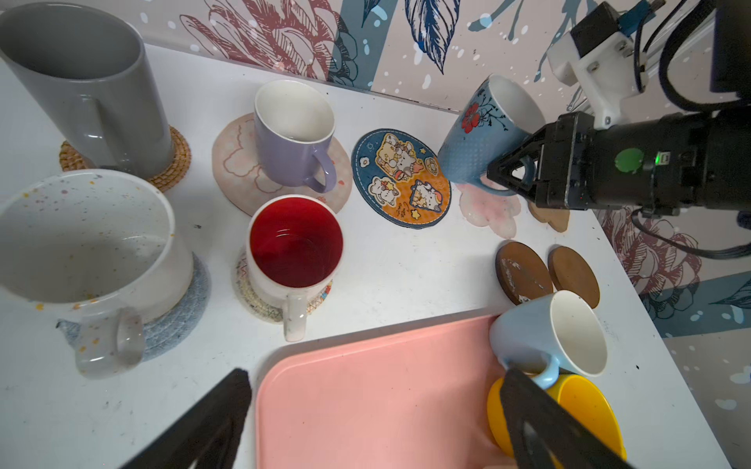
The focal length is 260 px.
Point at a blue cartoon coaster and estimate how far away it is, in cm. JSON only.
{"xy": [403, 184], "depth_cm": 42.2}
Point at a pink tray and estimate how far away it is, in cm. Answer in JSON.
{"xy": [379, 403], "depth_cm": 27.6}
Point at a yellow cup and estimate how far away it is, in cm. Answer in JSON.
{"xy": [575, 393], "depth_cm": 27.6}
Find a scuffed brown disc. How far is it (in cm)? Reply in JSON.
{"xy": [572, 274], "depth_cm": 47.5}
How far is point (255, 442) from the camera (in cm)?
22.6
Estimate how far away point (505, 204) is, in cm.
49.9
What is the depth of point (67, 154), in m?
0.263
